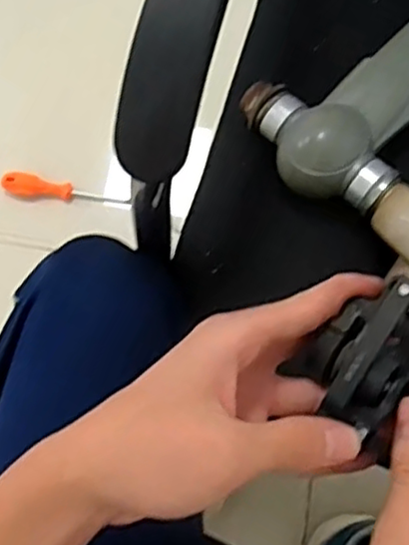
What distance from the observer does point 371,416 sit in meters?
0.306

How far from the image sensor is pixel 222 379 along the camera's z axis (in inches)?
11.51

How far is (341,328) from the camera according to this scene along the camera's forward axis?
1.061ft

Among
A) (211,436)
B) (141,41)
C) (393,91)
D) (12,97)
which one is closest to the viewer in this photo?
(211,436)

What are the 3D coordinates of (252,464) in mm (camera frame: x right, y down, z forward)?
(19, 73, 276)

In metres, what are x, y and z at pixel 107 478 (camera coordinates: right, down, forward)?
(-0.038, 0.079, 0.277)

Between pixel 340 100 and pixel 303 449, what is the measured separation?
314 millimetres

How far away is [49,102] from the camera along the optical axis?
113.1 centimetres

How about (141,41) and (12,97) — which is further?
(12,97)

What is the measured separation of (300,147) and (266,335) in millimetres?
235

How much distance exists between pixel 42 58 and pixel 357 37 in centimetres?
71.3

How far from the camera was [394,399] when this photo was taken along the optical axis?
0.308m

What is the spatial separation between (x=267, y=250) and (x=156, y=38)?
0.698 ft

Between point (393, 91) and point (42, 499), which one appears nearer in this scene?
point (42, 499)

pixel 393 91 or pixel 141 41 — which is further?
pixel 393 91

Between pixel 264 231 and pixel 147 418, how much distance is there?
10.60 inches

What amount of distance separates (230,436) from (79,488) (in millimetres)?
63

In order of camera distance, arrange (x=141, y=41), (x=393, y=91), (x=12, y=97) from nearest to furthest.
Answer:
(x=141, y=41) → (x=393, y=91) → (x=12, y=97)

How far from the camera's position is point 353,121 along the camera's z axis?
0.499 metres

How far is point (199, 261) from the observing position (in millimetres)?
530

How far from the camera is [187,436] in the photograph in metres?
0.275

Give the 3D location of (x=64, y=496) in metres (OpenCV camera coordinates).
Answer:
(-0.055, 0.086, 0.280)

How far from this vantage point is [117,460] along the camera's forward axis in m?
0.276
